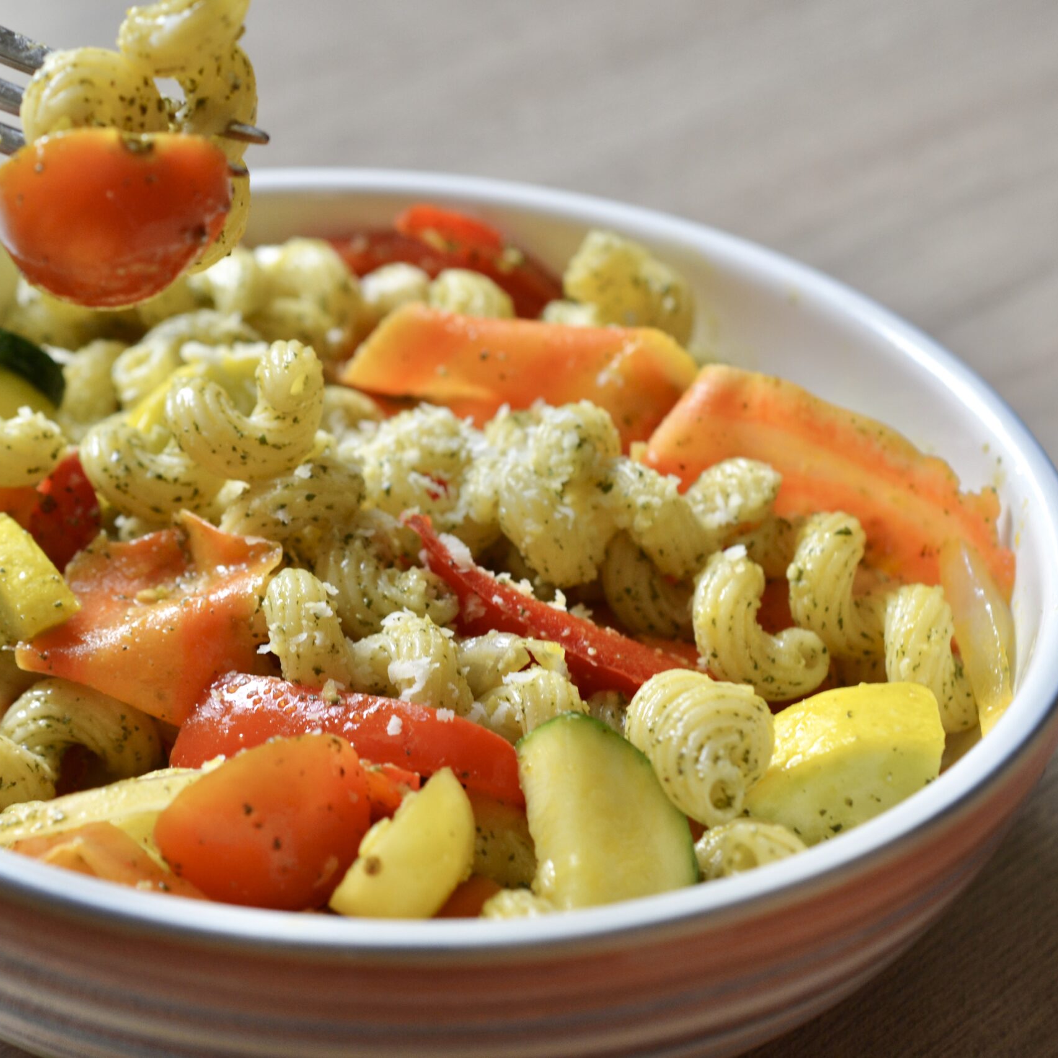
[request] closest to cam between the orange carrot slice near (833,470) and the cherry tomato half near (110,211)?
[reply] The cherry tomato half
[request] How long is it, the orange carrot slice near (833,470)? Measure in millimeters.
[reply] 46 millimeters
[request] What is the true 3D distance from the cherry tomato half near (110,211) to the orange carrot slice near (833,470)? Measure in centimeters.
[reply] 10.3 centimeters
